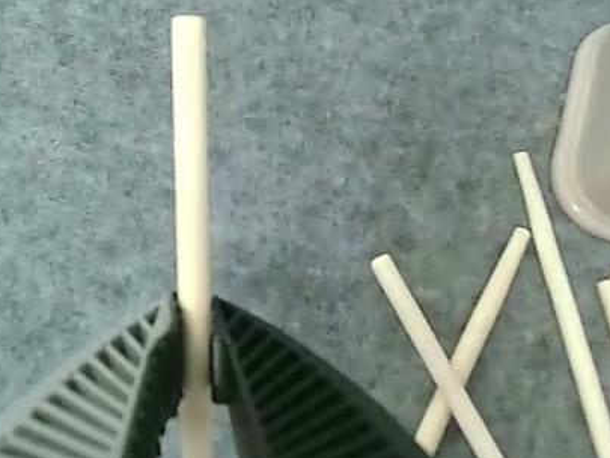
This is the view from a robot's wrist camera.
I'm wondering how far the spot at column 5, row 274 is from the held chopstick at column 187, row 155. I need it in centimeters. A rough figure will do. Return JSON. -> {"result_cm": 8}
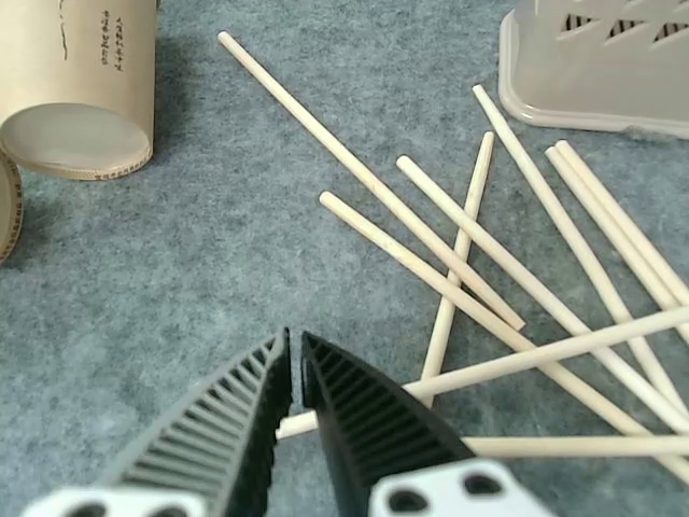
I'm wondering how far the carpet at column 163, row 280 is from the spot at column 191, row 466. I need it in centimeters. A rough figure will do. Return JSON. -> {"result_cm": 13}
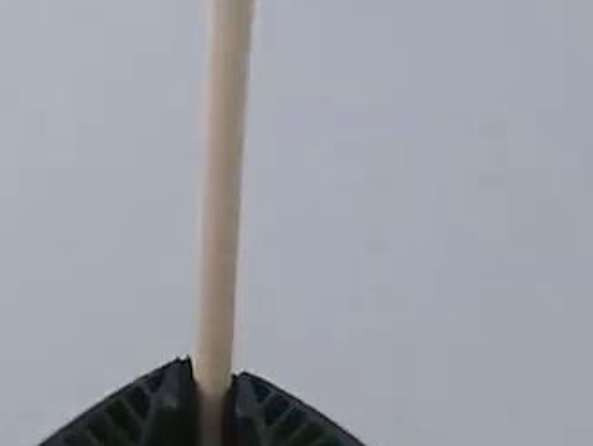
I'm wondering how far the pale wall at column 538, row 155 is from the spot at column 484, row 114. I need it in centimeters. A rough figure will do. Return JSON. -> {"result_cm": 3}
